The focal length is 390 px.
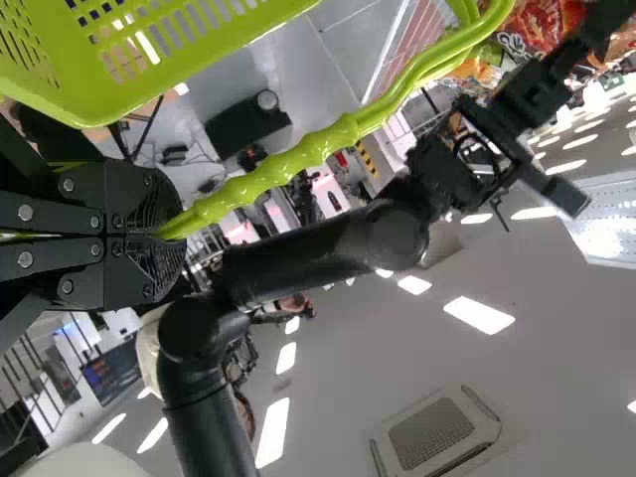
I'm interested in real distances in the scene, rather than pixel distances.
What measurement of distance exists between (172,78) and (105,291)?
0.247 m

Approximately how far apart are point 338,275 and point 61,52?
330 mm

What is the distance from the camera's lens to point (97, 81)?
0.330 metres

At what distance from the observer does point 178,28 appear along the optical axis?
33.9 centimetres

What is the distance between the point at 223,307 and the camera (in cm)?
44.7

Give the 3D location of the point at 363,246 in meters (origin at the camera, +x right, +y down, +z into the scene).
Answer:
(0.049, 0.013, 0.421)

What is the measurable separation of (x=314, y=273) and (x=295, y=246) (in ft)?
0.121

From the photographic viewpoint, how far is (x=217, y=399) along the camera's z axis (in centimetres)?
44.0

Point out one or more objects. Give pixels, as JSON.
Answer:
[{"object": "ceiling lights", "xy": [480, 316]}]

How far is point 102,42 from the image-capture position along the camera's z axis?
33.0 cm

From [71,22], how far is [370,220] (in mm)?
322

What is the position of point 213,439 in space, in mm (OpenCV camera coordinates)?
(-115, 227, 428)

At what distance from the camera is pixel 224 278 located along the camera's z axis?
45.6 cm

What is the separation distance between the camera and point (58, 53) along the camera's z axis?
1.026 feet

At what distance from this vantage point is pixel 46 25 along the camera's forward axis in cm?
30.9
